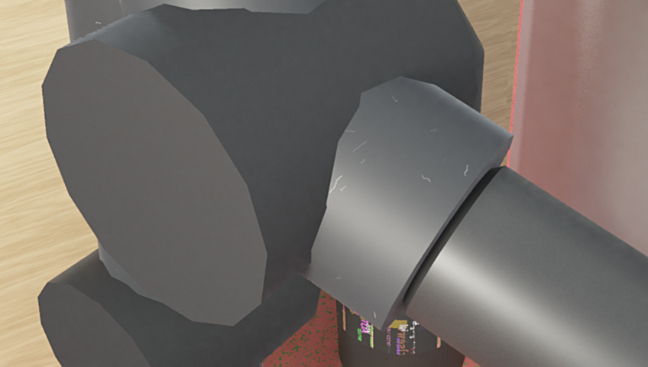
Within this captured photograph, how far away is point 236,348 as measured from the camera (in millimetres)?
462

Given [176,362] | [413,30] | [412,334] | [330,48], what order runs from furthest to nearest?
[412,334], [176,362], [413,30], [330,48]

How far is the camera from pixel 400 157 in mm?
275

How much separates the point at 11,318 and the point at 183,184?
372mm

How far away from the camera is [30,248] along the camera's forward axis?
1.916 ft

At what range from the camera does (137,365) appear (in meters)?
0.44

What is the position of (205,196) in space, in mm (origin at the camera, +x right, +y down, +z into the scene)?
(-32, 4, 269)

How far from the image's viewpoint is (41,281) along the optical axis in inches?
23.62

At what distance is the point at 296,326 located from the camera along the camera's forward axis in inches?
19.76

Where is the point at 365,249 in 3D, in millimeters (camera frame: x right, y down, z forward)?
(12, 18, 277)

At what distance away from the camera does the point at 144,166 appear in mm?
283

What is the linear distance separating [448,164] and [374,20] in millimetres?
50

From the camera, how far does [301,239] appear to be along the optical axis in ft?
0.91

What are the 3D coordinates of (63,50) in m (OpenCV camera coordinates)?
(-0.074, -0.037, 0.280)

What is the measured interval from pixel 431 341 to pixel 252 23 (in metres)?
0.39

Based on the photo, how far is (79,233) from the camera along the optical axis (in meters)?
0.60

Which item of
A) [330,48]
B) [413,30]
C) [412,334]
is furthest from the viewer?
[412,334]

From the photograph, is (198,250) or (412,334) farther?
(412,334)

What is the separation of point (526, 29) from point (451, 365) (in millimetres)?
754

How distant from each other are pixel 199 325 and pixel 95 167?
16.0 cm

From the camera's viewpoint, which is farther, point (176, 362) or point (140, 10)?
point (176, 362)

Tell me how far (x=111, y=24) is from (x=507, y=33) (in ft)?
1.46
